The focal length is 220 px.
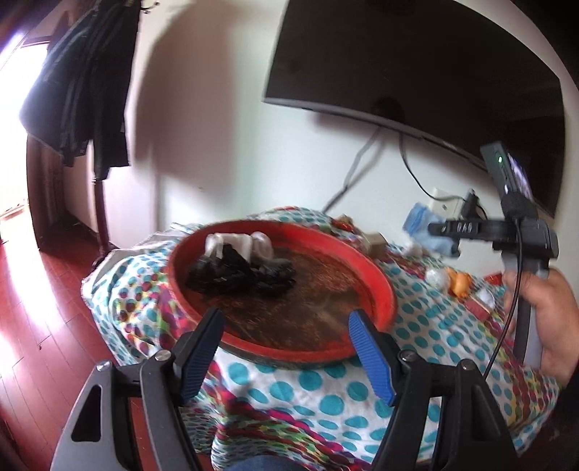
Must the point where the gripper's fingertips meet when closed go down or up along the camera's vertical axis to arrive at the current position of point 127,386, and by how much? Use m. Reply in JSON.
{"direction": "down", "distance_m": 0.017}

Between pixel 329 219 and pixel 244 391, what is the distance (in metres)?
0.502

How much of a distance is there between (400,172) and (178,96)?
2.771 ft

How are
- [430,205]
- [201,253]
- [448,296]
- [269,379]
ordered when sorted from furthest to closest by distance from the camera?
[430,205] > [448,296] > [201,253] > [269,379]

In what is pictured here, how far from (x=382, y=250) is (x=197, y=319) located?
1.330ft

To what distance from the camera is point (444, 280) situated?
0.381m

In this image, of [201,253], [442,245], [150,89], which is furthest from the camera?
[150,89]

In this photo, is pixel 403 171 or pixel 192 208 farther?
pixel 192 208

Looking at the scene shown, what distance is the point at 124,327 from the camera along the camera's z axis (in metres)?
0.327

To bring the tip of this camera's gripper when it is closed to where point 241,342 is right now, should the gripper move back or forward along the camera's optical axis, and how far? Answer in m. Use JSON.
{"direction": "forward", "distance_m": 0.044}

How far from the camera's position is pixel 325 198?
63.2cm

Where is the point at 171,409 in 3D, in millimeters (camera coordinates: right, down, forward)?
(-34, 48, 48)

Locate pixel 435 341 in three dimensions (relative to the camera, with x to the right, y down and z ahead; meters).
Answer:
(0.228, 0.138, 0.261)

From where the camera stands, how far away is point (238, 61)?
0.536 metres

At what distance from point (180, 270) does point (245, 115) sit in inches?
22.38

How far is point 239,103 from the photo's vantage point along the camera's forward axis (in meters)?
0.599

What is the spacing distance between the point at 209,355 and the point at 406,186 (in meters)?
0.623

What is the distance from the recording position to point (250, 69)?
0.538m

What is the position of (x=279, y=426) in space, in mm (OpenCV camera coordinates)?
(-8, 245, 237)

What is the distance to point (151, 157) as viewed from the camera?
2.609 ft

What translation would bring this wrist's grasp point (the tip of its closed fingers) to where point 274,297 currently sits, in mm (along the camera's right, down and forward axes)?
(-14, 29, 169)

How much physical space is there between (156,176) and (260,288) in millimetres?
849

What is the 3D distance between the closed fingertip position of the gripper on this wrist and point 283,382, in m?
0.108

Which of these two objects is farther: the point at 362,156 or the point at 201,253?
the point at 362,156

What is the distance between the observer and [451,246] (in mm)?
254

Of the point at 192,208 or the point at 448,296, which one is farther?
the point at 192,208

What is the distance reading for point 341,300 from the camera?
32.1 centimetres
